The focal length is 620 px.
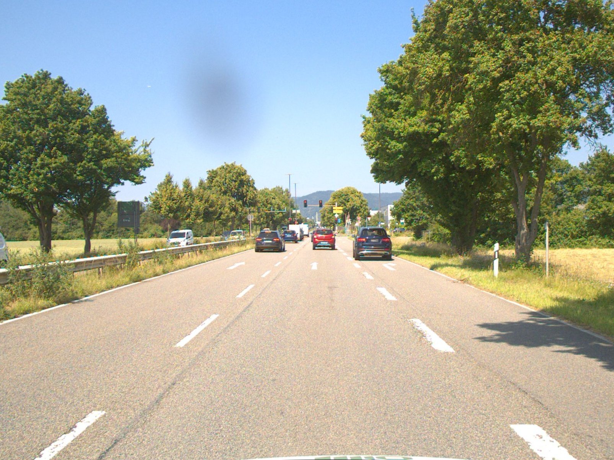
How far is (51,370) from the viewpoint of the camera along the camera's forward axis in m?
6.90

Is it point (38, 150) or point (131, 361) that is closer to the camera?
point (131, 361)

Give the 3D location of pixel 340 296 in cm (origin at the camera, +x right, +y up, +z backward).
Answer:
(77, -147, -1424)

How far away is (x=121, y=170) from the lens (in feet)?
164

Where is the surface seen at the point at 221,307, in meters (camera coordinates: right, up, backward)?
(-1.68, -1.45, -12.27)

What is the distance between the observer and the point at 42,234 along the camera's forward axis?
48.3 metres

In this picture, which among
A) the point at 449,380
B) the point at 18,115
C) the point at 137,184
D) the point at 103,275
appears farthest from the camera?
the point at 137,184

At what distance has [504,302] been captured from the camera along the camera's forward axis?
13201 mm

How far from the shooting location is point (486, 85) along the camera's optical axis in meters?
17.4

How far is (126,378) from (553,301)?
8957 mm

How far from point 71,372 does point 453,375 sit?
4093 mm

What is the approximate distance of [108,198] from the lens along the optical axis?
53.0m

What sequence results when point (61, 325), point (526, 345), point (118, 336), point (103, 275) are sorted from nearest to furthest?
1. point (526, 345)
2. point (118, 336)
3. point (61, 325)
4. point (103, 275)

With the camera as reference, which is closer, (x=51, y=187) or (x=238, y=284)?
(x=238, y=284)

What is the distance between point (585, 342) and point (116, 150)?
45.0m

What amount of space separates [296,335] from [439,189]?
26.0 m

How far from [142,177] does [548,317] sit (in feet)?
157

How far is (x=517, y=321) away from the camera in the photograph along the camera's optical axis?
1052cm

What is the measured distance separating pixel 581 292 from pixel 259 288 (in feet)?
26.2

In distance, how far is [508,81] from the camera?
670 inches

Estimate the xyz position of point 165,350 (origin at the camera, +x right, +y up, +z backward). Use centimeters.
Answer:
(-178, -146, -791)

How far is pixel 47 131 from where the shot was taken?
44.2 m

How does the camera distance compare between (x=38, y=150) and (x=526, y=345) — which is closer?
(x=526, y=345)
